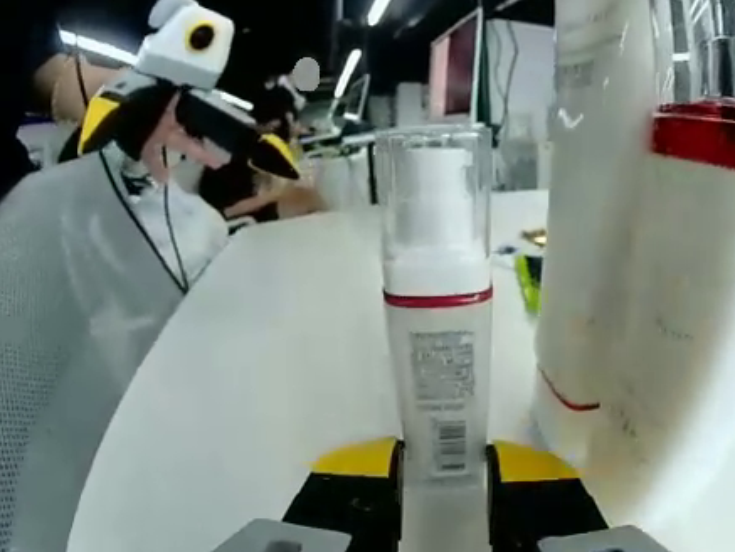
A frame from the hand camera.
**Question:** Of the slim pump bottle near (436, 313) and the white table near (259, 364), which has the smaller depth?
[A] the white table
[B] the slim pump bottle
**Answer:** B

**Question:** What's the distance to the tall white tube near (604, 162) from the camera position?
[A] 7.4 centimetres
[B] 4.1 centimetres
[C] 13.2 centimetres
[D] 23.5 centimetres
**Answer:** A

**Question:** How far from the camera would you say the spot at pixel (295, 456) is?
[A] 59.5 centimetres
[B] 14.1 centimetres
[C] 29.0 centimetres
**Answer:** B

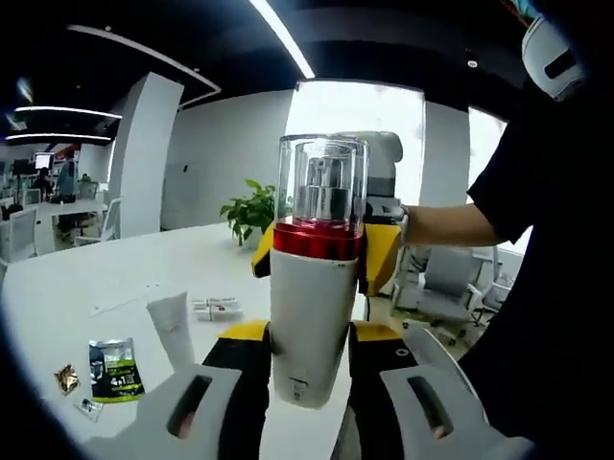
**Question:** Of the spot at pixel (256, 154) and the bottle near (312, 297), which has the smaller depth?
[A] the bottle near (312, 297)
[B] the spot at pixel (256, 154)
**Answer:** A

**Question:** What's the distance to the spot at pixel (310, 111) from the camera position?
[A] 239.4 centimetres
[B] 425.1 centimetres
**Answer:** A

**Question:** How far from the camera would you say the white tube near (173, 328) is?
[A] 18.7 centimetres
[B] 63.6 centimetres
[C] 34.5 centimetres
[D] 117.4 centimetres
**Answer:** A

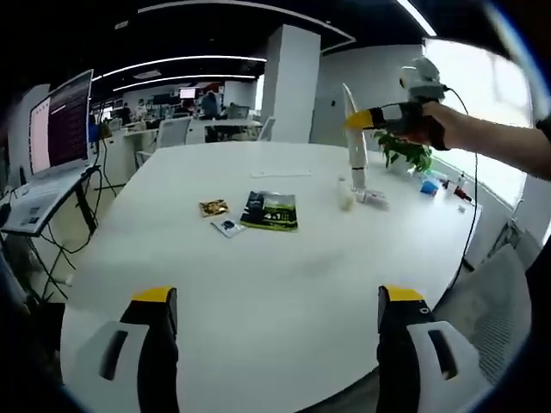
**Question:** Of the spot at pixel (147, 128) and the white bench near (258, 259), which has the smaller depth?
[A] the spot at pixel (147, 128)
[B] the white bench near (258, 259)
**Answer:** B

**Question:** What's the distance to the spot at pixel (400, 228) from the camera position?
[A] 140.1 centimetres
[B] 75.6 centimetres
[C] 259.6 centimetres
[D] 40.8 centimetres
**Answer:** D

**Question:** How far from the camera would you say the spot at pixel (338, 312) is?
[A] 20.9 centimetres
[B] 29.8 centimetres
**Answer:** A

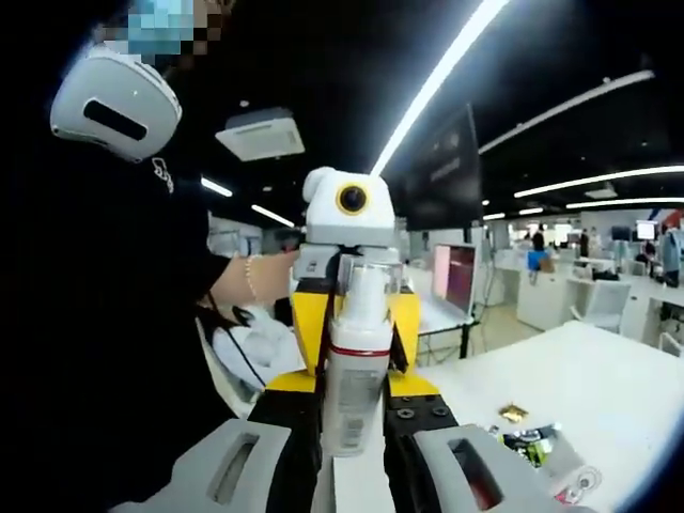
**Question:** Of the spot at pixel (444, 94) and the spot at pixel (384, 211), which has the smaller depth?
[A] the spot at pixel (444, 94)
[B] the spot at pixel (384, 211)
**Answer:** B

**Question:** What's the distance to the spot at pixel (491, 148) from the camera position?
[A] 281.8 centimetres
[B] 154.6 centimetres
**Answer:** A

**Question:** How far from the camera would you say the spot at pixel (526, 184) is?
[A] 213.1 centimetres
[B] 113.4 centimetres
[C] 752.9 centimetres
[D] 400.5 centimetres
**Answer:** D

